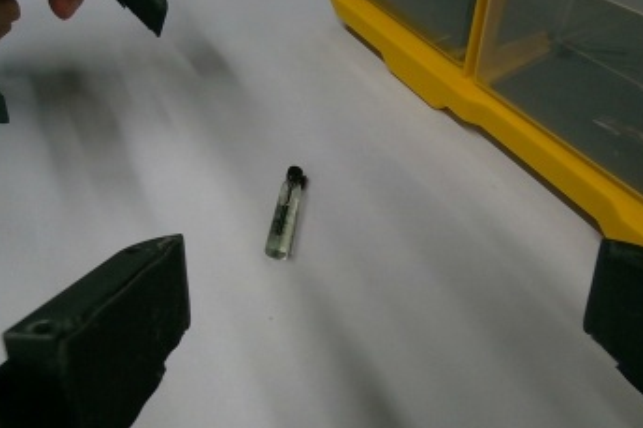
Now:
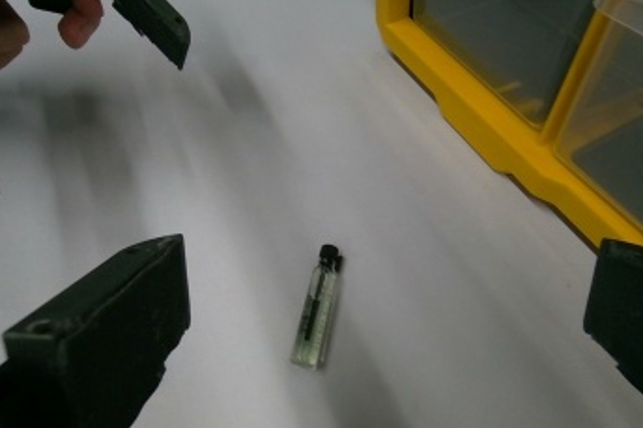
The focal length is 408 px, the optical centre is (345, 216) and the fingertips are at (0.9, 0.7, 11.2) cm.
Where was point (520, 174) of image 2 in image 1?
[452, 105]
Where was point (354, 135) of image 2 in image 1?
[314, 90]
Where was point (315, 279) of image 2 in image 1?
[283, 192]
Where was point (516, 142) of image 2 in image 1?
[445, 77]
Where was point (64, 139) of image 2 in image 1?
[54, 106]
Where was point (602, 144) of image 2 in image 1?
[517, 75]
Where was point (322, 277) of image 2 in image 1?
[290, 190]
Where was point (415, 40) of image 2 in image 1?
[364, 9]
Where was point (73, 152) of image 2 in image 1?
[64, 116]
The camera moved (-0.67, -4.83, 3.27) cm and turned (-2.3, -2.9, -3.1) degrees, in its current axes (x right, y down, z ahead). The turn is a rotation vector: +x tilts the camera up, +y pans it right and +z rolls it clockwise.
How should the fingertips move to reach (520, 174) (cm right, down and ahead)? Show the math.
Same point in image 1: (452, 105)
Lens distortion: small
Corrected for the turn = (452, 105) rotated by (2.3, 2.9, 3.1) degrees = (482, 92)
Parallax in y = 92 - 174 = -82 px
Pixels from centre = 92 - 216 = -124 px
Depth = (focal length * move down - pixels from centre * move ahead) / parallax = (408 * (-4.83) - (-124) * 3.27) / (-82) = (-1970.64 - (-405.48)) / (-82) = -1565.16 / (-82) = 19.1 cm
Right of the camera = (x - centre x) * depth / focal length = (520 - 345) * 19.1 / 408 = 8.2 cm
Down from the camera = (y - centre y) * depth / focal length = (174 - 216) * 19.1 / 408 = -2.0 cm
From the fingertips = (right, down, depth) - fingertips = (8.2, -2.0, 19.1) - (0.9, 0.7, 11.2) = (7.3, -2.7, 7.9) cm
Would closing now pinch that exact spot? no
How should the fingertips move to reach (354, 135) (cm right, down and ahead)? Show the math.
Same point in image 1: (314, 90)
Lens distortion: small
Corrected for the turn = (314, 90) rotated by (2.3, 2.9, 3.1) degrees = (342, 71)
Parallax in y = 71 - 135 = -64 px
Pixels from centre = 71 - 216 = -145 px
Depth = (focal length * move down - pixels from centre * move ahead) / parallax = (408 * (-4.83) - (-145) * 3.27) / (-64) = (-1970.64 - (-474.15)) / (-64) = -1496.49 / (-64) = 23.4 cm
Right of the camera = (x - centre x) * depth / focal length = (354 - 345) * 23.4 / 408 = 0.5 cm
Down from the camera = (y - centre y) * depth / focal length = (135 - 216) * 23.4 / 408 = -4.6 cm
From the fingertips = (right, down, depth) - fingertips = (0.5, -4.6, 23.4) - (0.9, 0.7, 11.2) = (-0.4, -5.3, 12.2) cm
Would closing now pinch that exact spot? no
